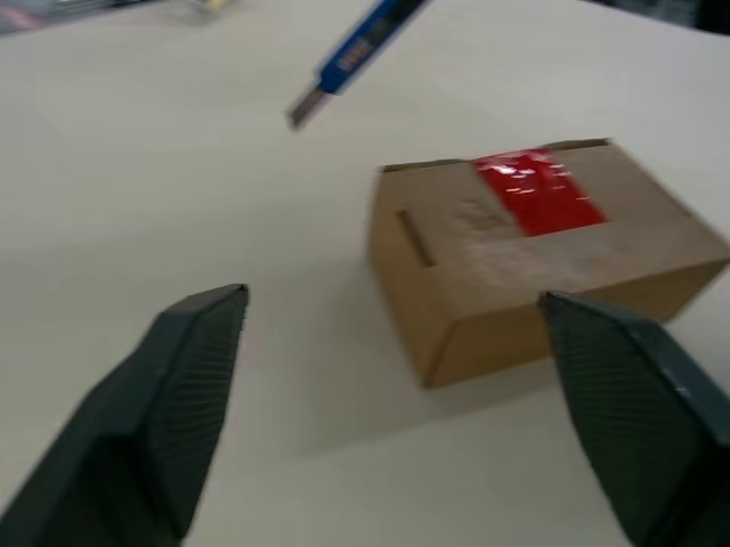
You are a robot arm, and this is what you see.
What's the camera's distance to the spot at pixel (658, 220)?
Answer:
about 0.223 meters
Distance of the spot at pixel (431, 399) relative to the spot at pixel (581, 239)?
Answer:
about 0.103 meters
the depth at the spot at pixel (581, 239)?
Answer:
about 0.210 meters
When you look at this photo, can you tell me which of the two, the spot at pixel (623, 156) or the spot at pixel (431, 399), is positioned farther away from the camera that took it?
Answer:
the spot at pixel (623, 156)
